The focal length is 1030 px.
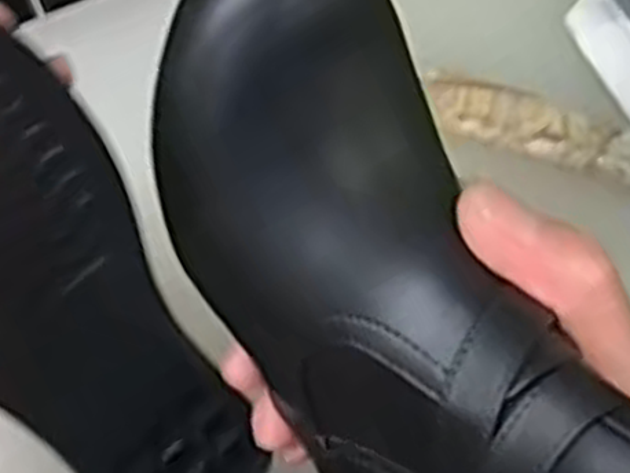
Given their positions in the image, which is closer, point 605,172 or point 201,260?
point 201,260

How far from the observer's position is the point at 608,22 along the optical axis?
0.483 metres

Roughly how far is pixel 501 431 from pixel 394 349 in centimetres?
3.3

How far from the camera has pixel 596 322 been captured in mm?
263

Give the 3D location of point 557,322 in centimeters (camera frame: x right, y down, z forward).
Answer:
(6.1, 2.2, 26.4)

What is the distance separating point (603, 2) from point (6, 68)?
306 mm

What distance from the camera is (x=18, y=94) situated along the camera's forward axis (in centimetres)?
28.0

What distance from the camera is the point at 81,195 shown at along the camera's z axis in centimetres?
30.0

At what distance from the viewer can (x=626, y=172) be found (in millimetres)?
452

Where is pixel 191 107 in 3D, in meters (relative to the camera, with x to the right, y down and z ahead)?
(-0.031, -0.032, 0.256)

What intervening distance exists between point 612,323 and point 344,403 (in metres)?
0.071

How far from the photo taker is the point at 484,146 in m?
0.459

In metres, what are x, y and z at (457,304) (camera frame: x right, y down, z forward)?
(0.035, 0.017, 0.262)

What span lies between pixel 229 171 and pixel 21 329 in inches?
3.62

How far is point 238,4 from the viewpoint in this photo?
0.248 m

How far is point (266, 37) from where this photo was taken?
9.97 inches

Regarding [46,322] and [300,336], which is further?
[46,322]

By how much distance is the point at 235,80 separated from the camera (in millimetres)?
256

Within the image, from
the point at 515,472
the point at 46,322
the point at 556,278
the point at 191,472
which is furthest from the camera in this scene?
the point at 191,472

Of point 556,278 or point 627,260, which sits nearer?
point 556,278

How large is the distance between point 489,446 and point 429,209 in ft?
0.226

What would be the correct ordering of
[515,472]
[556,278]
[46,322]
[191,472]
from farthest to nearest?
[191,472]
[46,322]
[556,278]
[515,472]

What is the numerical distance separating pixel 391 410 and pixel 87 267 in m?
0.106
